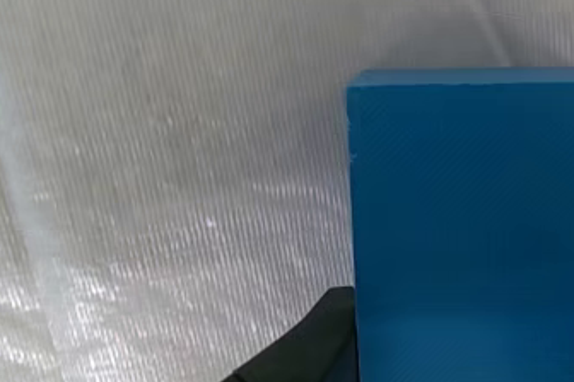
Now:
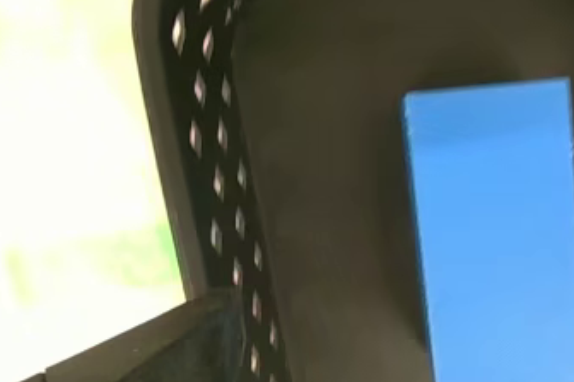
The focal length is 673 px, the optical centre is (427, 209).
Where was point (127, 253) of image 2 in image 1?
out of view
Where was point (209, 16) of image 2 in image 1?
out of view
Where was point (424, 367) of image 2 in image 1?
out of view
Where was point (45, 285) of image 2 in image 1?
out of view
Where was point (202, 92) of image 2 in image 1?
out of view
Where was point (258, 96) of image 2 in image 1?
out of view
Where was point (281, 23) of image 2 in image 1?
out of view
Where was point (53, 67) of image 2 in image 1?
out of view
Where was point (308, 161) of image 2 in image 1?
out of view
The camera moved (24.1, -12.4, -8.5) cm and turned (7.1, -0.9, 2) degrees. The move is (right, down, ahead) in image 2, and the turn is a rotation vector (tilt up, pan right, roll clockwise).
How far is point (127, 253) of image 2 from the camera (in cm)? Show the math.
In image 1: out of view, so can't triangulate
Depth ≈ 20.6 cm
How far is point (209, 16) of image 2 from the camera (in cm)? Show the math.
In image 1: out of view, so can't triangulate
Depth ≈ 17.3 cm
